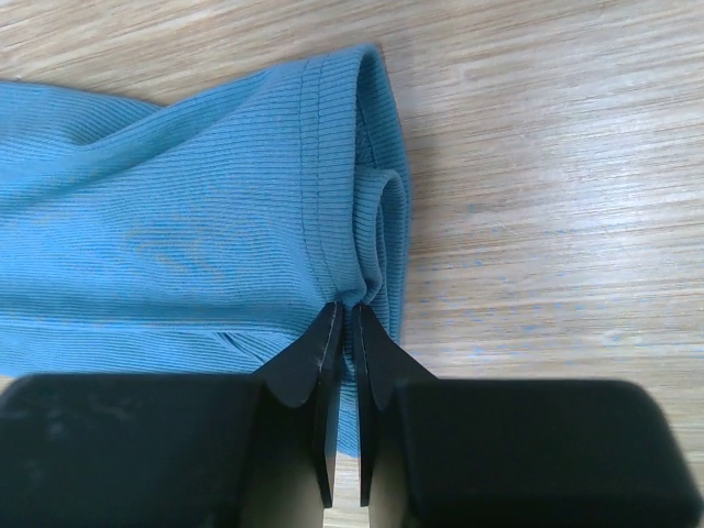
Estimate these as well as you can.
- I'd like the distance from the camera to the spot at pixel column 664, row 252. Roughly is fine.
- Roughly 5in.
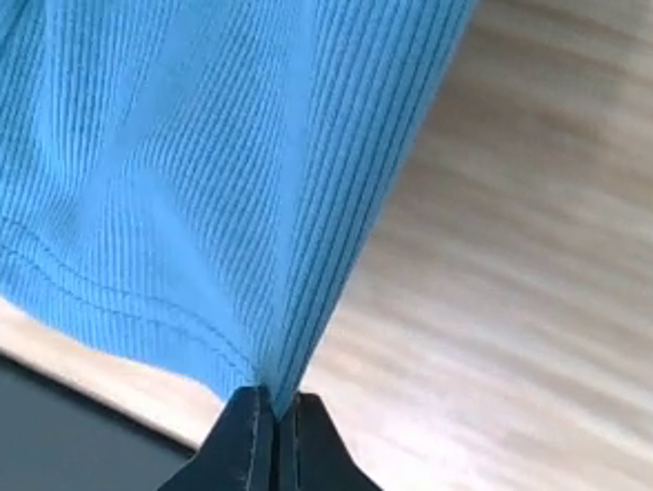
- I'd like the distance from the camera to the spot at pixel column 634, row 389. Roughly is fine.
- Roughly 7in.
